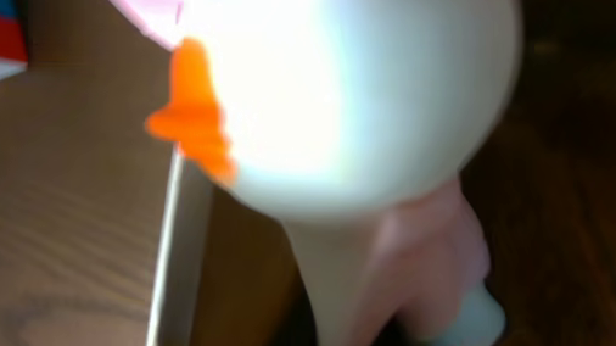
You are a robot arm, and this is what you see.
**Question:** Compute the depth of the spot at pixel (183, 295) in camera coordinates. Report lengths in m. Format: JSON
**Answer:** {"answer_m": 0.199}

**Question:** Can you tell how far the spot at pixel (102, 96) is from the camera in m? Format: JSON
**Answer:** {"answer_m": 0.203}

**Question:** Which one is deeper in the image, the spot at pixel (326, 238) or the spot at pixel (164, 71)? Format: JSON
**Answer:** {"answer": "spot at pixel (164, 71)"}

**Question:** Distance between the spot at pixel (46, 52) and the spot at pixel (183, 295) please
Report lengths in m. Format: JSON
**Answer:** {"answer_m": 0.143}

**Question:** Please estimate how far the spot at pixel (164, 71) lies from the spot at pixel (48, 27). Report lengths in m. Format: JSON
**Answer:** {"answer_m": 0.072}

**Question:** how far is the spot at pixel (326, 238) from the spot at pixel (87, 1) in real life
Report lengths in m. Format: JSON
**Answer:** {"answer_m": 0.197}

